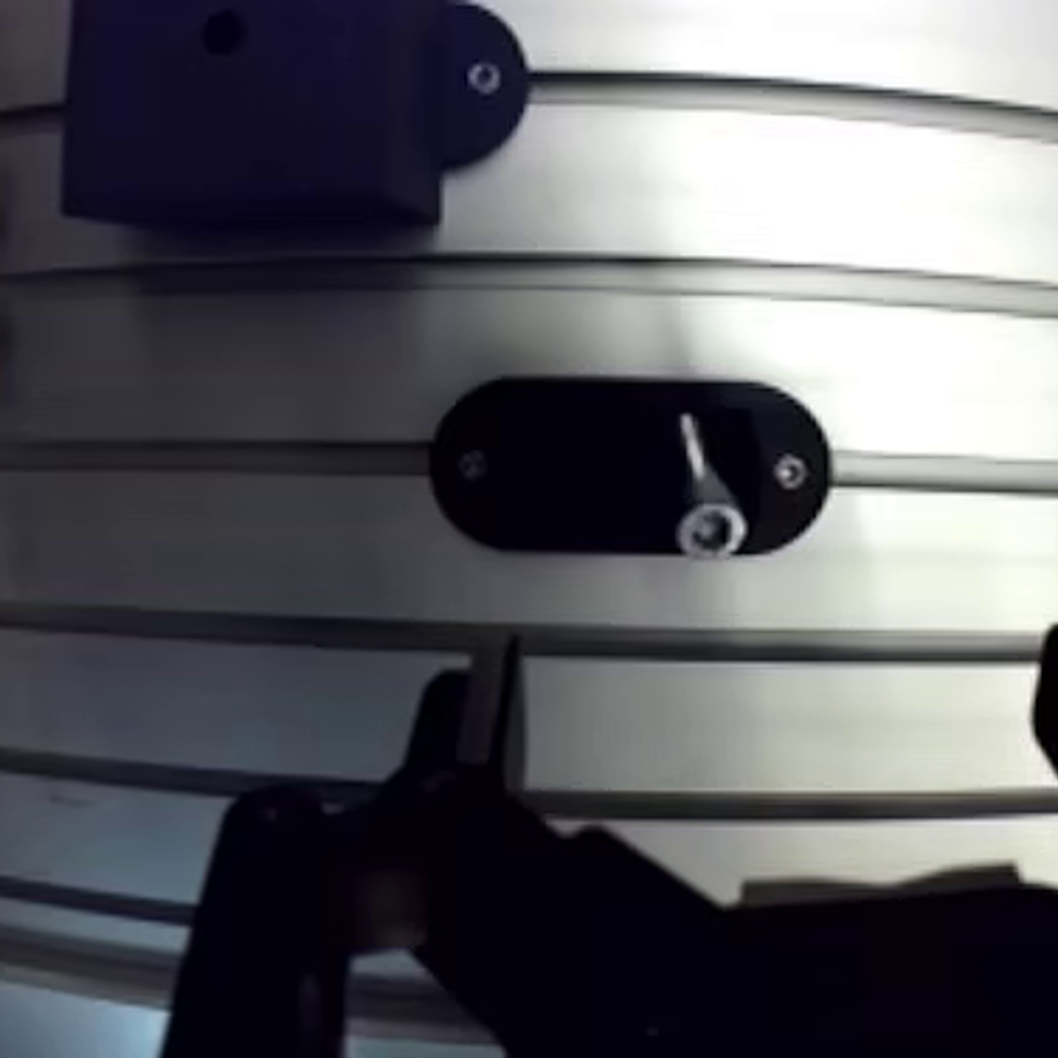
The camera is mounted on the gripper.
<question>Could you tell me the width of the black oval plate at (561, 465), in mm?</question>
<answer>~45 mm</answer>
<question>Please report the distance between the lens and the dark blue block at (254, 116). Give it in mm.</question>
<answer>~202 mm</answer>
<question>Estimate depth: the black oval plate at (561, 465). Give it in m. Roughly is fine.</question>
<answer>~0.27 m</answer>
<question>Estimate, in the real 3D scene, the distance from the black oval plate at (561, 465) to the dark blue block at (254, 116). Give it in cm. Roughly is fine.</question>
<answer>~12 cm</answer>
